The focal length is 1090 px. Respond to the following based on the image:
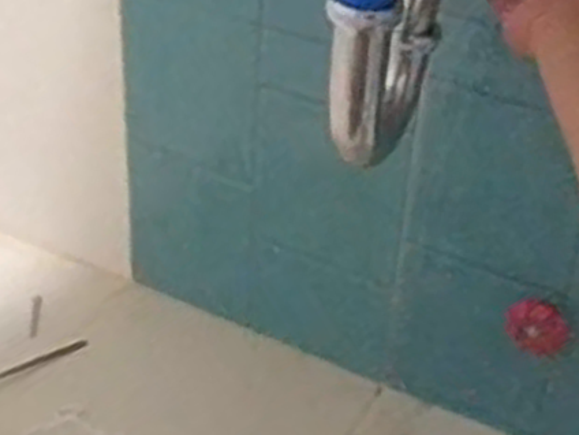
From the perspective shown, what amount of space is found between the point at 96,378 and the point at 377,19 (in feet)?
1.913

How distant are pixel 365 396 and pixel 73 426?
27.3cm

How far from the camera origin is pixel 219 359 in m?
1.094

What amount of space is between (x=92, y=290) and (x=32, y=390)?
150mm

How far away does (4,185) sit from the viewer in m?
1.262

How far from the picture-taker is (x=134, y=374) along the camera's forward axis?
1.065 metres

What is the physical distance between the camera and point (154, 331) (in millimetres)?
1113

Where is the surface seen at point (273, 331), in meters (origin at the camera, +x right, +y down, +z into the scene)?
(-0.016, 0.117, 1.122)

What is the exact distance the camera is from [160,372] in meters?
1.070

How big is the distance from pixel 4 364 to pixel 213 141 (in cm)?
29.1

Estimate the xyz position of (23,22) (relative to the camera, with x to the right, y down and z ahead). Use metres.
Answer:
(-0.284, -0.208, 1.175)

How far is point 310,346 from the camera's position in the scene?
1.100 meters

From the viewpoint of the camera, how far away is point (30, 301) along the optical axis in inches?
44.44

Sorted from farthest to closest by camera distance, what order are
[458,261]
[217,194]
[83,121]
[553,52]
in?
1. [83,121]
2. [217,194]
3. [458,261]
4. [553,52]

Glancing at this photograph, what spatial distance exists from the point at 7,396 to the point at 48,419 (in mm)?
49

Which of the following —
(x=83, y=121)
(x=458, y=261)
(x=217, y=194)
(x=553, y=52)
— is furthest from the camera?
(x=83, y=121)

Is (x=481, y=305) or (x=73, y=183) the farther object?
(x=73, y=183)

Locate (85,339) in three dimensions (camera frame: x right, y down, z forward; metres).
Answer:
(-0.202, 0.121, 1.094)

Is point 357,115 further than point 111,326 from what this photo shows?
No

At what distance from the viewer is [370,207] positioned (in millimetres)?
981

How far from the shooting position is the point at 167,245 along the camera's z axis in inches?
44.45

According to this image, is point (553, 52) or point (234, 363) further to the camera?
point (234, 363)

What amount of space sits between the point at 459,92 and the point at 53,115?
0.536m
